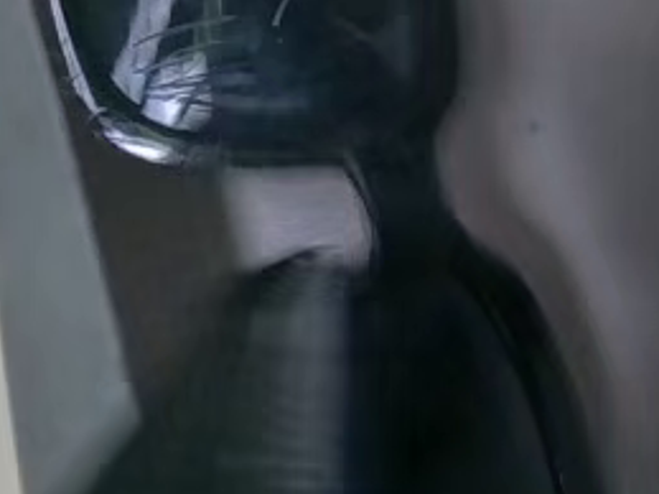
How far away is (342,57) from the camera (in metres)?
0.14

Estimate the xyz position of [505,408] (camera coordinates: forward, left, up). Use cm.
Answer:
(12.4, -2.2, -2.0)

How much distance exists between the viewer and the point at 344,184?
13.9 centimetres

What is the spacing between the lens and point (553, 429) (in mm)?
126

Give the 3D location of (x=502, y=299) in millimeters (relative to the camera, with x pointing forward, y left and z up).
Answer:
(134, -23, -7)

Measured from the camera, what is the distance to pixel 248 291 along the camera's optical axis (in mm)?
79

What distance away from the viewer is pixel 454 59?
0.489ft

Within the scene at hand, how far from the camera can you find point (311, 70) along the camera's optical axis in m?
0.14

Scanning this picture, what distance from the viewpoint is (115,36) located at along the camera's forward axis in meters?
0.14

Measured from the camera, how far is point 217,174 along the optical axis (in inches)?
5.41

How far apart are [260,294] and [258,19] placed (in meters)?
0.07

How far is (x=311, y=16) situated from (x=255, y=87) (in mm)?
13

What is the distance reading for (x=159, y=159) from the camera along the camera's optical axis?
0.447 feet

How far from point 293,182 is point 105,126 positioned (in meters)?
0.03

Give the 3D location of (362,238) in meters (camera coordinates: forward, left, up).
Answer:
(0.136, -0.005, 0.001)
